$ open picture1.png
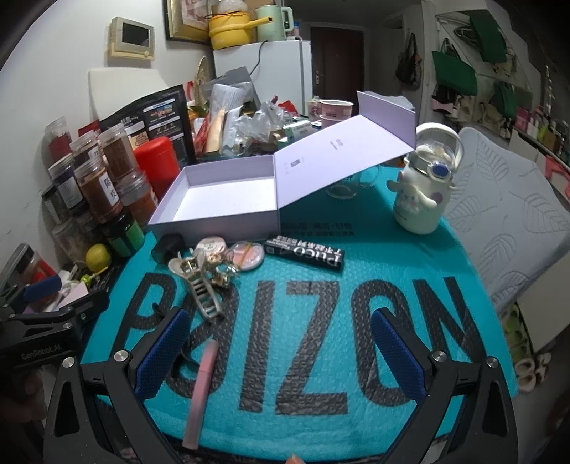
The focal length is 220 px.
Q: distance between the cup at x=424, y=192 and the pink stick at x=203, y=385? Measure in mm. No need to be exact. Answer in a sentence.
The 3D distance between the cup at x=424, y=192 and the pink stick at x=203, y=385 comes to 389 millimetres.

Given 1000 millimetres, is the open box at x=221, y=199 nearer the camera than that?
Yes.

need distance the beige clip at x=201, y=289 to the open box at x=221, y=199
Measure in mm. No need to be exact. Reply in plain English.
Straight-line distance, the beige clip at x=201, y=289 to the open box at x=221, y=199: 243 millimetres.

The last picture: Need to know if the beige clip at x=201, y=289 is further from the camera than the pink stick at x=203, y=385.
Yes.

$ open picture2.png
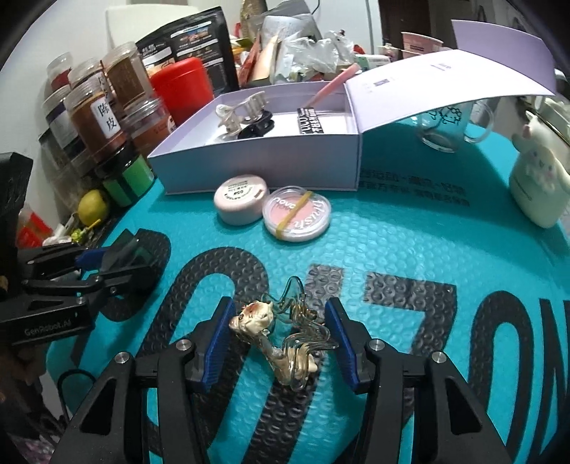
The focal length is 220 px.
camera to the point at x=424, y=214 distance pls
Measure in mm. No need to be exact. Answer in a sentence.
The camera is separated from the point at x=424, y=214 by 160 millimetres.

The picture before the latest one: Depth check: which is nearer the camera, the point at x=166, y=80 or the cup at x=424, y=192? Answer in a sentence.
Between the point at x=166, y=80 and the cup at x=424, y=192, the one that comes first in depth is the cup at x=424, y=192.

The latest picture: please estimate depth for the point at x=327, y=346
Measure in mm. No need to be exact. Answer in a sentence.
From the lens, the point at x=327, y=346 is about 90 millimetres away.

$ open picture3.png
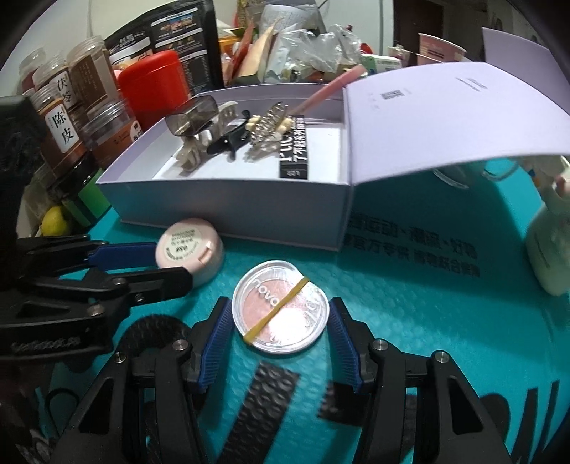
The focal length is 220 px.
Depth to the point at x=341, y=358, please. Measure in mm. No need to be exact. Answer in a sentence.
Looking through the camera, the point at x=341, y=358 is about 88 millimetres away.

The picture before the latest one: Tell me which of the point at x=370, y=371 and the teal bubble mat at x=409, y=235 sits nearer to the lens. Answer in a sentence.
Checking the point at x=370, y=371 against the teal bubble mat at x=409, y=235, the one with less depth is the point at x=370, y=371.

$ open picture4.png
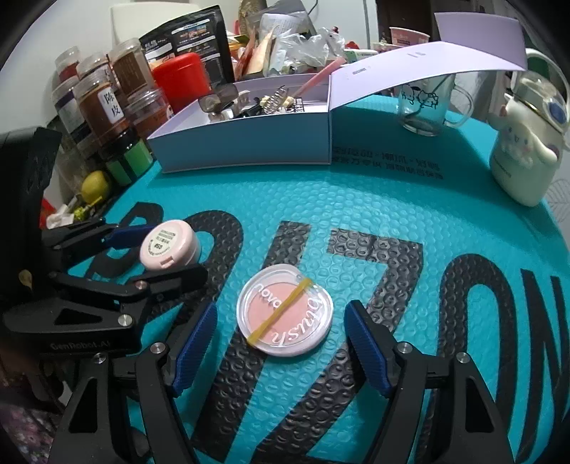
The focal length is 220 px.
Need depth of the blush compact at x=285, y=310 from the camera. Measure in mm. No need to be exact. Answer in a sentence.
The z-distance from the camera to the blush compact at x=285, y=310 is 114 millimetres.

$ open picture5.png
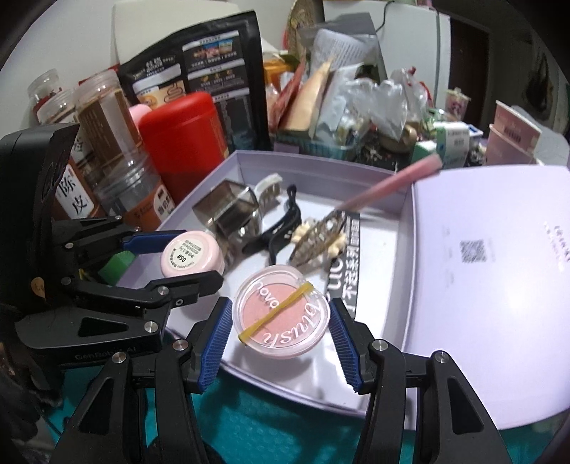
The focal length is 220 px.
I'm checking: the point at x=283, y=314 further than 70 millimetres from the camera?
Yes.

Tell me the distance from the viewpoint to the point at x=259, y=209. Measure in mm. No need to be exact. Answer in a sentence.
The point at x=259, y=209 appears at a camera distance of 205 millimetres.

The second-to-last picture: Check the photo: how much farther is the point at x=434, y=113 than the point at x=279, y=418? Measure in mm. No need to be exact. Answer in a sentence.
Subtracting the depth of the point at x=279, y=418 from that of the point at x=434, y=113 gives 114 millimetres.

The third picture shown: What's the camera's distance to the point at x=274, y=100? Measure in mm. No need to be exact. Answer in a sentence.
In camera coordinates, the point at x=274, y=100 has a depth of 261 millimetres.

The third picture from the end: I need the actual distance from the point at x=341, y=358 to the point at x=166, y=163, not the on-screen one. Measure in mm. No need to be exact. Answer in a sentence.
A straight line from the point at x=341, y=358 to the point at x=166, y=163 would be 282 millimetres long.

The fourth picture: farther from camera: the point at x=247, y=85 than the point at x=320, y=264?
Yes.

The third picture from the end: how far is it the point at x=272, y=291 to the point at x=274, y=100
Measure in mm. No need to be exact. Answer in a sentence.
As the crow flies, the point at x=272, y=291 to the point at x=274, y=100 is 267 millimetres.

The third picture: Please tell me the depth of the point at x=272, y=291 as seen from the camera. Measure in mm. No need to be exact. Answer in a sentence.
From where the picture was taken, the point at x=272, y=291 is about 123 millimetres away.

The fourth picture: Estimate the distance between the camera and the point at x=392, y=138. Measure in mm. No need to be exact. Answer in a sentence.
The range from the camera to the point at x=392, y=138 is 231 millimetres.

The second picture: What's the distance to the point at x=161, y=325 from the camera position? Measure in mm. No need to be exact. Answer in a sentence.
The camera is separated from the point at x=161, y=325 by 139 millimetres.

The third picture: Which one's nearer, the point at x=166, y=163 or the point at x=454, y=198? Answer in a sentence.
Weighing the point at x=166, y=163 against the point at x=454, y=198 for camera distance, the nearer is the point at x=454, y=198.

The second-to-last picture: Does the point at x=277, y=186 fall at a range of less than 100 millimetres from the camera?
No.

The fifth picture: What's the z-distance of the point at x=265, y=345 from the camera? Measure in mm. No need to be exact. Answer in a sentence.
The camera sees the point at x=265, y=345 at a depth of 103 millimetres.

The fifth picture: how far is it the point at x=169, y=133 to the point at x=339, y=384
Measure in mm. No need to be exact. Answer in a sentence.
The distance from the point at x=169, y=133 to the point at x=339, y=384 is 286 millimetres.

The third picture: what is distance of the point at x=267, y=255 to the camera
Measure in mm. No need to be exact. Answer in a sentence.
The point at x=267, y=255 appears at a camera distance of 152 millimetres.

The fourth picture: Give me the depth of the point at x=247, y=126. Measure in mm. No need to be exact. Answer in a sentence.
From where the picture was taken, the point at x=247, y=126 is about 191 millimetres away.

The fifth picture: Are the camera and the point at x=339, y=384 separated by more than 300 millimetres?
No.

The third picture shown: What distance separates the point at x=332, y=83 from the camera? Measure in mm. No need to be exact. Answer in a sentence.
The distance between the lens and the point at x=332, y=83 is 214 millimetres.

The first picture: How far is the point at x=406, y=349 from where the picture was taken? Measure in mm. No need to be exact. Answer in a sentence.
The camera depth at the point at x=406, y=349 is 70 millimetres.

